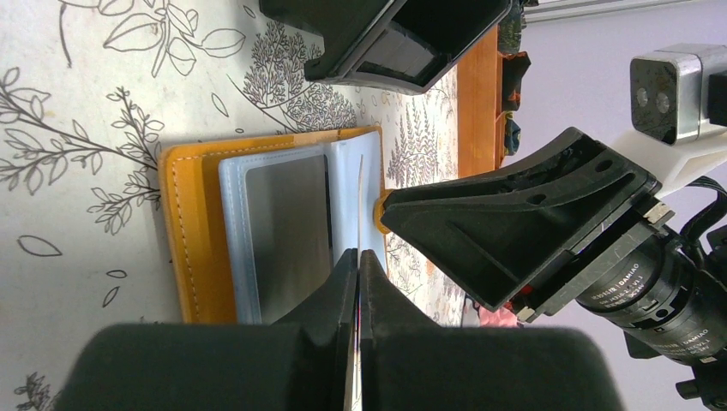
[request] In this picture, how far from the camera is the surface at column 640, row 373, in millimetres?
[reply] approximately 666 millimetres
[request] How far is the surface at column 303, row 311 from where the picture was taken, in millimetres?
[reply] approximately 84 millimetres
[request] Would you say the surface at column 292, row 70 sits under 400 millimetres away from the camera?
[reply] yep
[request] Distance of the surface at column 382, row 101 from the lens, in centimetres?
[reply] approximately 24.6 centimetres
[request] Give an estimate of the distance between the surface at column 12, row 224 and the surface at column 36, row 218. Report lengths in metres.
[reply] approximately 0.004 metres
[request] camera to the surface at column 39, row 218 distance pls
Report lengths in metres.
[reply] approximately 0.075 metres
